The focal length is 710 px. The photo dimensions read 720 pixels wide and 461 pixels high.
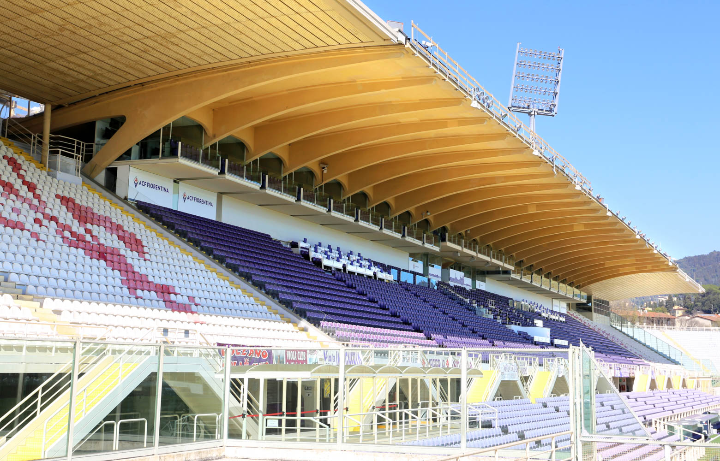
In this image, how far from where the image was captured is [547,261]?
5003cm

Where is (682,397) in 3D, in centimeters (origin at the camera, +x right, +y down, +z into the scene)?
(1478, 764, 3266)

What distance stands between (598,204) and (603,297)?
35.3 m

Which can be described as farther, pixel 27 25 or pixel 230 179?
pixel 230 179

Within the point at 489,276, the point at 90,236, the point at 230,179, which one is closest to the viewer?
the point at 90,236

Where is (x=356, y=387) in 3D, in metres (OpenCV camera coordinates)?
(-0.06, 2.56, 11.66)

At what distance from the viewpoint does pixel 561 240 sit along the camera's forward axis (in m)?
43.8

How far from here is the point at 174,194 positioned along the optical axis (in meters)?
23.8

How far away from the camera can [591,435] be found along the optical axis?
8508 mm

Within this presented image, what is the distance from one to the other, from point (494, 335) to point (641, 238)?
12671 millimetres

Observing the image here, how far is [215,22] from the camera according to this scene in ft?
51.6

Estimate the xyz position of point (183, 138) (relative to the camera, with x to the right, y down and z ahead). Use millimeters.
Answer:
(-5429, -2824, 21875)

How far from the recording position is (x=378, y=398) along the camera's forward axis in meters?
12.5

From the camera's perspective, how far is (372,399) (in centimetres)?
1218

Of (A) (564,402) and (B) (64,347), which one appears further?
(A) (564,402)

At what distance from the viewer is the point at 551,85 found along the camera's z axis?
5109 cm

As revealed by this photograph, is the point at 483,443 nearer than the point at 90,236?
Yes

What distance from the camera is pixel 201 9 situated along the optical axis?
49.5 feet

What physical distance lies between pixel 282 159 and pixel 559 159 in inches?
443

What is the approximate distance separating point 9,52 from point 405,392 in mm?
12627

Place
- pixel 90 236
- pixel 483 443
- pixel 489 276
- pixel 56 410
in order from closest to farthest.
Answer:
pixel 56 410 → pixel 483 443 → pixel 90 236 → pixel 489 276

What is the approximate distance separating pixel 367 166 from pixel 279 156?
440 centimetres

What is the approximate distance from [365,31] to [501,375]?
27.3 ft
